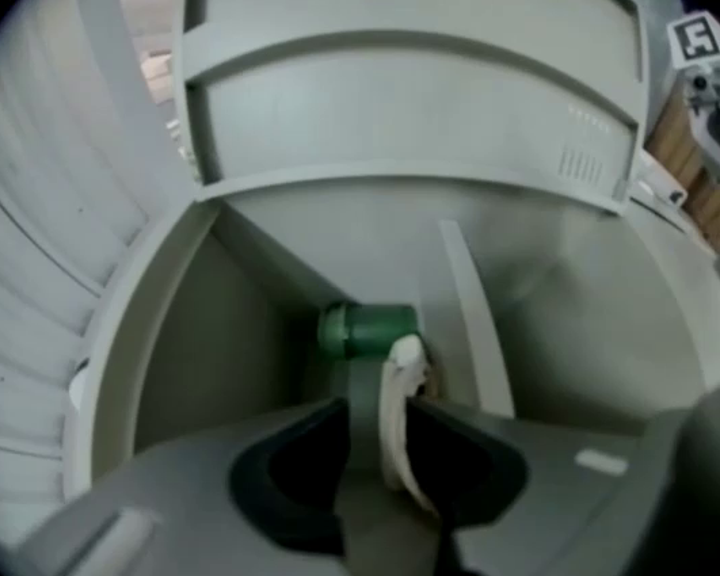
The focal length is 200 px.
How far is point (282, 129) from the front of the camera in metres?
0.13

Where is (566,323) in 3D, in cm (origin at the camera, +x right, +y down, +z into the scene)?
(28.4, 4.6, 20.3)

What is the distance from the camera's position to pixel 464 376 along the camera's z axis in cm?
11.9

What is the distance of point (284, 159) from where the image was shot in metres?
0.15

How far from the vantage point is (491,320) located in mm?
120

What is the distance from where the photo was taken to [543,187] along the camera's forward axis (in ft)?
0.40

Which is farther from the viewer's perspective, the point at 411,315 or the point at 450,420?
the point at 411,315

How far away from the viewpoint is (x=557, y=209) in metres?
0.16

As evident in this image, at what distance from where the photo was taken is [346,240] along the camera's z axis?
0.22 m

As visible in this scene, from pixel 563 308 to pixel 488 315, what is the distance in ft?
0.71

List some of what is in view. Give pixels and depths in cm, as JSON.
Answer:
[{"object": "green container", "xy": [365, 328], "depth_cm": 28.9}]

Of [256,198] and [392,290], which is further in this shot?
[392,290]

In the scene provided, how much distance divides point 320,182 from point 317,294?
179 millimetres

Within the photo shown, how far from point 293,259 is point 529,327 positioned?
1.250ft

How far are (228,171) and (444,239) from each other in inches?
7.76

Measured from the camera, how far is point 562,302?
0.21 m

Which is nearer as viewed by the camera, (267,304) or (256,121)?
(256,121)

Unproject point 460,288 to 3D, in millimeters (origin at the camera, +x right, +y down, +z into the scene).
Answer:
(72, 0, 137)
